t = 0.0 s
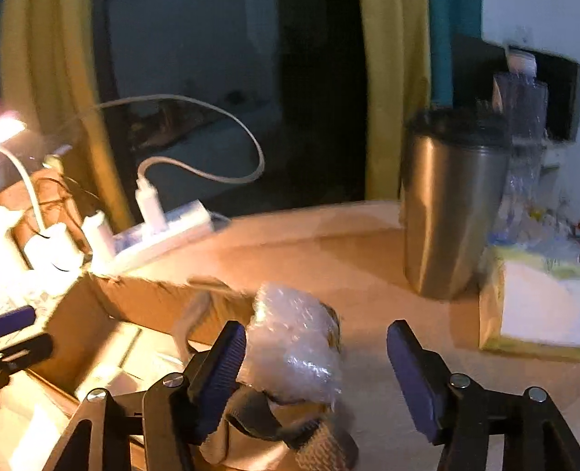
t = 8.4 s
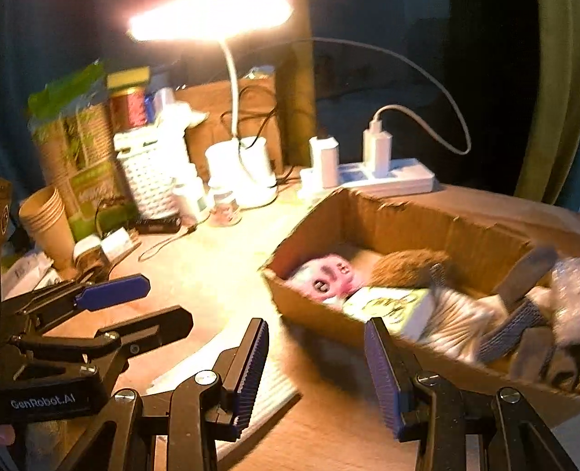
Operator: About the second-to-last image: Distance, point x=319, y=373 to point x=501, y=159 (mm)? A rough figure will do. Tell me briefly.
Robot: ~178mm
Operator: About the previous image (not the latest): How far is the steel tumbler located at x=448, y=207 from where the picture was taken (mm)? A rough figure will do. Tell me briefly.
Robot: The depth is 183mm.
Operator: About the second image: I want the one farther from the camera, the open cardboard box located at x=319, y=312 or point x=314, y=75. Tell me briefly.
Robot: Point x=314, y=75, I'd say.
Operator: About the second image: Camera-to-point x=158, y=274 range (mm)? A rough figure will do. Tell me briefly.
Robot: It's roughly 302mm from the lens.
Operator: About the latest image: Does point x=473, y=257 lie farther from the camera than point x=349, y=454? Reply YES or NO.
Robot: YES
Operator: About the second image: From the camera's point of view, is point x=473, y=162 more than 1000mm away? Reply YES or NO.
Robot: NO
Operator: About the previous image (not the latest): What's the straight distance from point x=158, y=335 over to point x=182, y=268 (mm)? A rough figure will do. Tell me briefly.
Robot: Around 110mm, point to point.
